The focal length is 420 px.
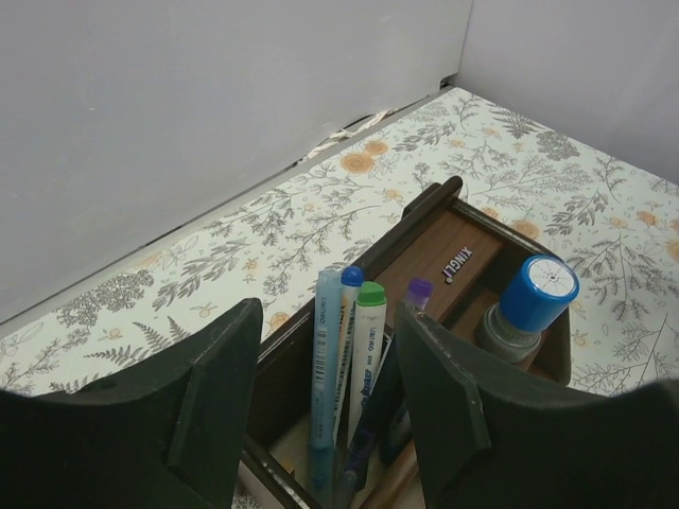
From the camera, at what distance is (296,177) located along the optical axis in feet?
1.571

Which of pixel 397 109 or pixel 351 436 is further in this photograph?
pixel 397 109

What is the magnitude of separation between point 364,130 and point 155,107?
0.282 metres

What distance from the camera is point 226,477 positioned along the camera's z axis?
0.341ft

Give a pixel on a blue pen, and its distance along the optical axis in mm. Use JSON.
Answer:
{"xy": [327, 361], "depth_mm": 180}

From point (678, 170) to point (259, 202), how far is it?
51.6cm

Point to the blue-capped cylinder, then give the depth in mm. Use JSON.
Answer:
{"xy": [536, 297], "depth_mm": 192}

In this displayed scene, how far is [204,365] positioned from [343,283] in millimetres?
101

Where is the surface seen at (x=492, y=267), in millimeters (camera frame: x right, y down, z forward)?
(98, 6, 252)

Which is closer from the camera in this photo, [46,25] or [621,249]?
[46,25]

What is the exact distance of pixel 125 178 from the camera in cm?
38.2

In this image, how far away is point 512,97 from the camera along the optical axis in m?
0.622

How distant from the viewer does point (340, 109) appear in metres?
0.542

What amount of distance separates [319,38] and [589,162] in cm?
35.8

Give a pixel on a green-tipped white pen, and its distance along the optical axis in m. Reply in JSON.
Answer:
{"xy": [368, 339], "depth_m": 0.179}

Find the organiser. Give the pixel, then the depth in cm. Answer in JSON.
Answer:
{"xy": [419, 217], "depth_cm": 23.4}

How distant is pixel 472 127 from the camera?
556mm

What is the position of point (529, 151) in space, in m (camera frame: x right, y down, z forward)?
(0.251, -0.136, 0.522)

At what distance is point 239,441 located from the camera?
117 millimetres

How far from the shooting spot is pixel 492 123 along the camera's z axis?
0.563 metres
